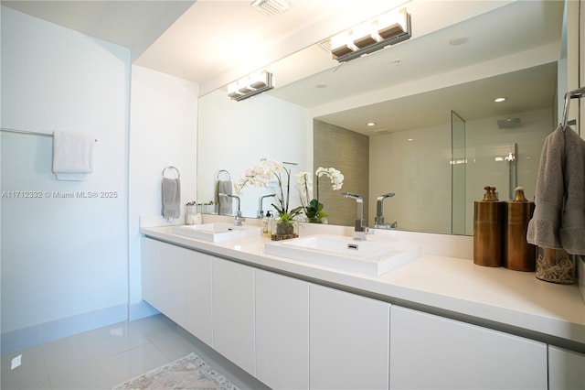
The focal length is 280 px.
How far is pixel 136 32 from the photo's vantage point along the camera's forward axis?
7.22 ft

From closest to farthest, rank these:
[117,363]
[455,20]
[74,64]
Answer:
[455,20] → [117,363] → [74,64]

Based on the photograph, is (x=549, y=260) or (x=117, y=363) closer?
(x=549, y=260)

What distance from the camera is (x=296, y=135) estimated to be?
6.77 ft

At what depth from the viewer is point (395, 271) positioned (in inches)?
42.8

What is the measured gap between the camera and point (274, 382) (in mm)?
1329

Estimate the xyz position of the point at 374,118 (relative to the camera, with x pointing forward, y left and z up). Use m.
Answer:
(1.61, -0.46, 0.43)

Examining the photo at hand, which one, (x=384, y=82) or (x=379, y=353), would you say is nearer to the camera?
(x=379, y=353)

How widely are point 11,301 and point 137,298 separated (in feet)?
2.68

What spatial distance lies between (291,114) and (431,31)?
1016 millimetres

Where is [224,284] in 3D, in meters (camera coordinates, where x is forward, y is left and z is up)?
(1.60, 0.38, -0.50)

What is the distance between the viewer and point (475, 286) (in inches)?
35.8

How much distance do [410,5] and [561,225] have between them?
1.27m

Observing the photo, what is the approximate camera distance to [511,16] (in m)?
1.21

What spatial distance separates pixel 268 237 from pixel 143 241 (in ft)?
4.18

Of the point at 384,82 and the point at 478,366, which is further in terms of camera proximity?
the point at 384,82

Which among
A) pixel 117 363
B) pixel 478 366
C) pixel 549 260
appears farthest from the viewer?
pixel 117 363

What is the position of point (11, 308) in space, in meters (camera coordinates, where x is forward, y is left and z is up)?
(2.00, 1.98, -0.80)

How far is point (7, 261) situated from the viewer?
1.99 meters

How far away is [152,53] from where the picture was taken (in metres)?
2.23

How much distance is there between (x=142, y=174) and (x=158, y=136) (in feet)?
1.23

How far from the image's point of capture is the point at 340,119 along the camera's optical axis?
1778 mm

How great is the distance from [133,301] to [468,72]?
9.59 feet
